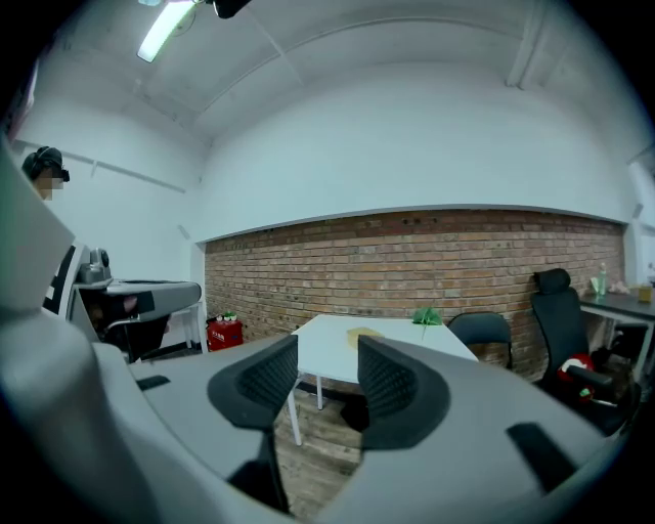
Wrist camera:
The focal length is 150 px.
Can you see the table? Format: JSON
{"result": true}
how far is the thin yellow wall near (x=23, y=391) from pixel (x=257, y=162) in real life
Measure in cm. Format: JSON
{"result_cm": null}
